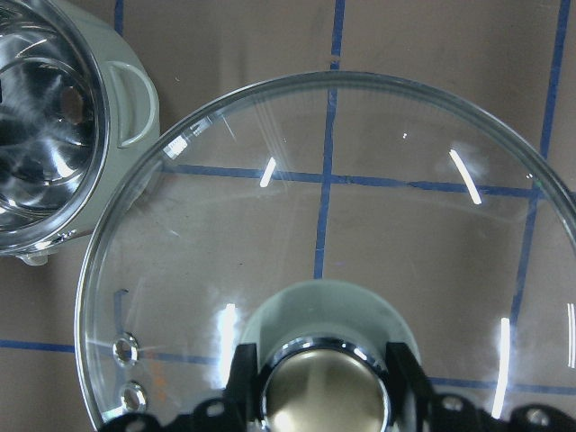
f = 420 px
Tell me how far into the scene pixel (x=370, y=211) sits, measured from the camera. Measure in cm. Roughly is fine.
48 cm
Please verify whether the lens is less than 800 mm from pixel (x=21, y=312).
yes
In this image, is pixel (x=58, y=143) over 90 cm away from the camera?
no
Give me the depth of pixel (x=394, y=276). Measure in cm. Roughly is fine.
49 cm
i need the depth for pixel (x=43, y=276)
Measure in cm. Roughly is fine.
51 cm
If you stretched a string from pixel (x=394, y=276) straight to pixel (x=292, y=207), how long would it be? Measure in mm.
145 mm
